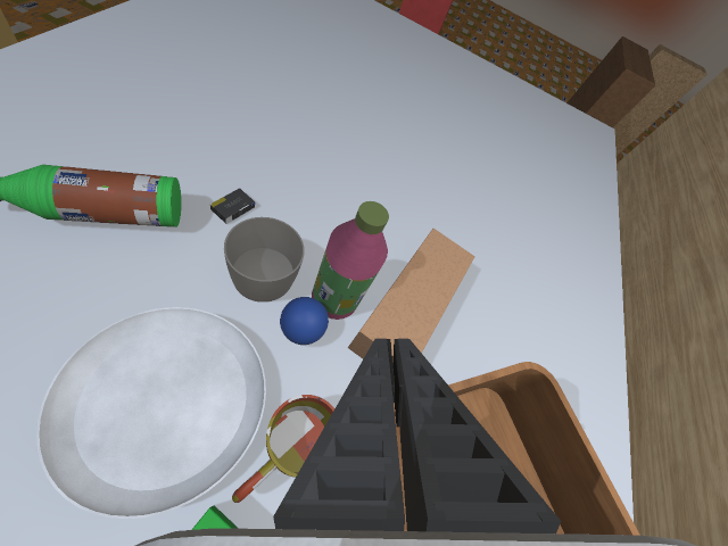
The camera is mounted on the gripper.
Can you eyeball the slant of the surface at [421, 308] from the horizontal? roughly 0 degrees
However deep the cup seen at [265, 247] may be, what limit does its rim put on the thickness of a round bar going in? roughly 3 in
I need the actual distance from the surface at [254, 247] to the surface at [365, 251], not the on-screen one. roughly 8 in
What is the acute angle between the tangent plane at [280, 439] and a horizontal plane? roughly 0 degrees
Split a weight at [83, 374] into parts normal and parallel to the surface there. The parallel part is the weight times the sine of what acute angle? roughly 39 degrees
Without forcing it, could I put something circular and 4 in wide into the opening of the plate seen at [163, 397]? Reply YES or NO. YES
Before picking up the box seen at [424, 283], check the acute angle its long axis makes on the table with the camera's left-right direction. roughly 57 degrees
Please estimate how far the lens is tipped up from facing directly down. roughly 35 degrees
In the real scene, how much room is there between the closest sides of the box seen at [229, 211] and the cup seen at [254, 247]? roughly 2 in
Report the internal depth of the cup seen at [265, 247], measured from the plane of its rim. roughly 2 in
